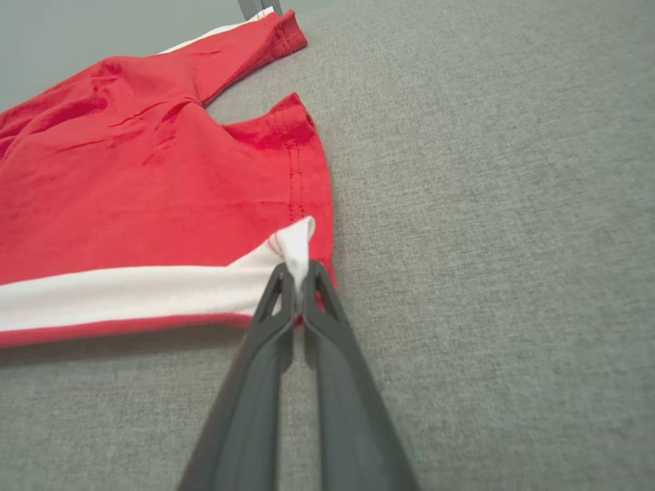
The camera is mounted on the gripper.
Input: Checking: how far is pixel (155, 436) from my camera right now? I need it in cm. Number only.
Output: 10.9
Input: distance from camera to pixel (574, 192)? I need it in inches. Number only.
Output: 5.0
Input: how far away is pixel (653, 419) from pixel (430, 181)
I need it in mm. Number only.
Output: 96
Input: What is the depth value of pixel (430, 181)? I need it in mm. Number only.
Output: 141
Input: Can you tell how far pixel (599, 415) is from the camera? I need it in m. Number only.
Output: 0.094
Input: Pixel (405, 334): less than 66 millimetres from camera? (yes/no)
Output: no
